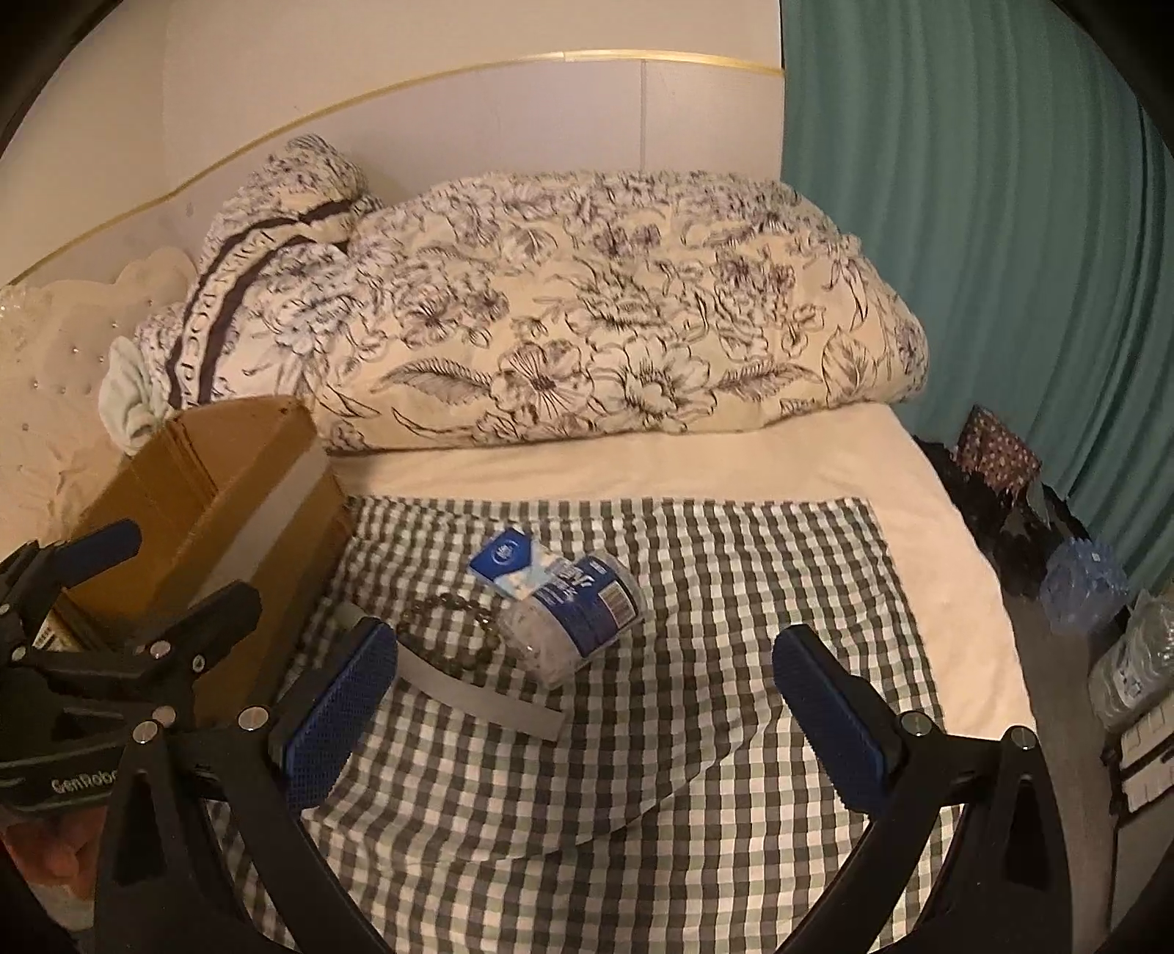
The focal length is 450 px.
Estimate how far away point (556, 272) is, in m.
0.495
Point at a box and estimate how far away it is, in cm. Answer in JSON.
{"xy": [234, 492], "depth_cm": 23.7}
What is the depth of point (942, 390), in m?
1.170
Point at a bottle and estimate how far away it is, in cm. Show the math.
Location: (577, 614)
Opposite edges: (519, 657), (627, 568)
Apparent size = √((627 - 519)² + (657 - 568)²) = 140 px
True size ≈ 9.0 cm
Depth = focal length · true size / apparent size = 450 · 9.0 / 140 = 28.9 cm
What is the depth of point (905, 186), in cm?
76.6
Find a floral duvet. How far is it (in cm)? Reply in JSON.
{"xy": [486, 310], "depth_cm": 45.6}
